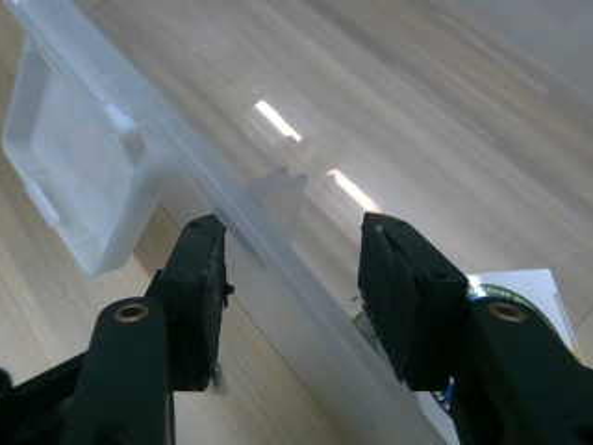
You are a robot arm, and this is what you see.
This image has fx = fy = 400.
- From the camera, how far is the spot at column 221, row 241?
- about 9.5 cm
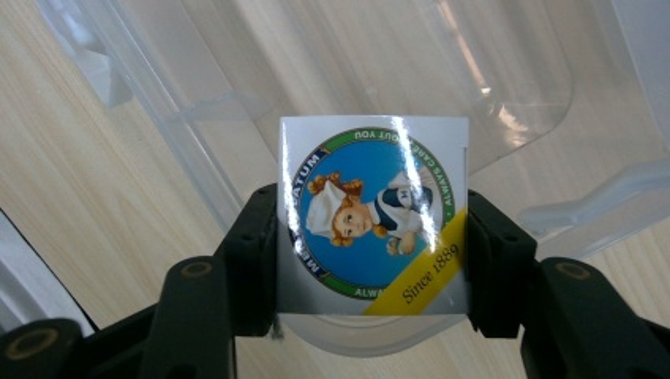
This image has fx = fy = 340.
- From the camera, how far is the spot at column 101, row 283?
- about 21.6 cm
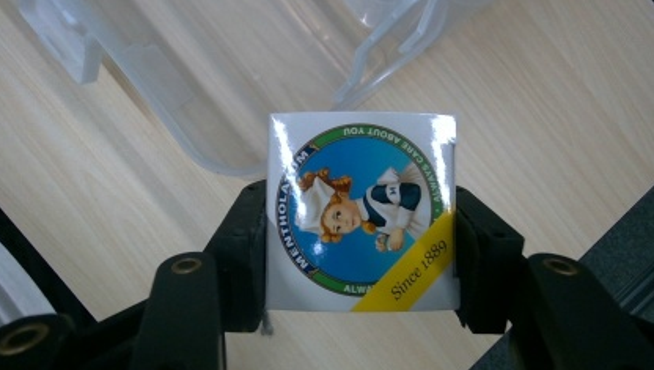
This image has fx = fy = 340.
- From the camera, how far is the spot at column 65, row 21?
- about 18.8 cm
